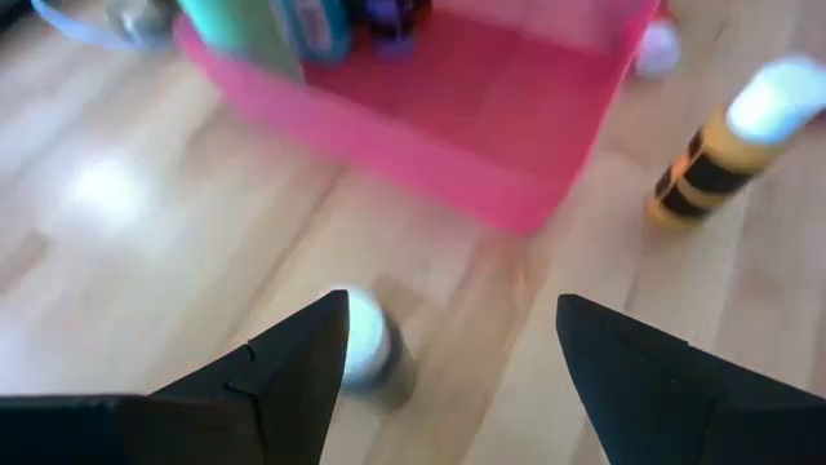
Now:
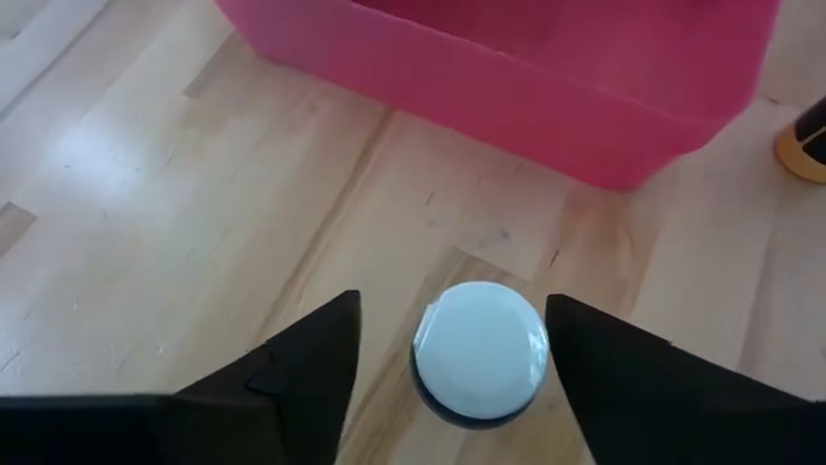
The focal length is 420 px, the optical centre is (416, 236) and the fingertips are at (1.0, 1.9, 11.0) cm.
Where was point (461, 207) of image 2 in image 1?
[395, 244]
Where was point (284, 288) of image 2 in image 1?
[248, 305]
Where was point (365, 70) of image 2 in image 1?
[323, 135]
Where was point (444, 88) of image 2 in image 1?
[379, 152]
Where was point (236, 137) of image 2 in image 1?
[221, 183]
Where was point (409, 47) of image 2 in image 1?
[348, 123]
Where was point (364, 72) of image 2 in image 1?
[322, 136]
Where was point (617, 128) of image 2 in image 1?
[496, 190]
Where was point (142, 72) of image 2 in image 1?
[150, 128]
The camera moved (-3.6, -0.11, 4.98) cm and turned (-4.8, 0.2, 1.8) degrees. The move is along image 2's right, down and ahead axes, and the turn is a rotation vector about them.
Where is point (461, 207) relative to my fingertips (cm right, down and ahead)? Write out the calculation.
In image 1: (395, 244)
Lens distortion: small
Corrected for the turn = (395, 244) rotated by (4.8, -0.2, -1.8) degrees = (393, 209)
Parallax in x = 393 - 461 = -68 px
Pixels from centre = 393 - 416 = -23 px
Depth = (focal length * move right - pixels from centre * move ahead) / parallax = (420 * (-3.6) - (-23) * 4.98) / (-68) = (-1512 - (-114.54)) / (-68) = -1397.46 / (-68) = 20.6 cm
Right of the camera = (x - centre x) * depth / focal length = (461 - 416) * 20.6 / 420 = 2.2 cm
Down from the camera = (y - centre y) * depth / focal length = (207 - 236) * 20.6 / 420 = -1.4 cm
From the fingertips = (right, down, depth) - fingertips = (2.2, -1.4, 20.6) - (1.0, 1.9, 11.0) = (1.2, -3.3, 9.6) cm
Would the fingertips close on that exact spot? no
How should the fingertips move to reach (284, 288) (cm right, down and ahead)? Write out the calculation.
In image 1: (248, 305)
Lens distortion: small
Corrected for the turn = (248, 305) rotated by (4.8, -0.2, -1.8) degrees = (250, 275)
Parallax in x = 250 - 284 = -34 px
Pixels from centre = 250 - 416 = -166 px
Depth = (focal length * move right - pixels from centre * move ahead) / parallax = (420 * (-3.6) - (-166) * 4.98) / (-34) = (-1512 - (-826.68)) / (-34) = -685.32 / (-34) = 20.2 cm
Right of the camera = (x - centre x) * depth / focal length = (284 - 416) * 20.2 / 420 = -6.3 cm
Down from the camera = (y - centre y) * depth / focal length = (288 - 236) * 20.2 / 420 = 2.5 cm
From the fingertips = (right, down, depth) - fingertips = (-6.3, 2.5, 20.2) - (1.0, 1.9, 11.0) = (-7.3, 0.6, 9.2) cm
Would the fingertips close on that exact spot? no
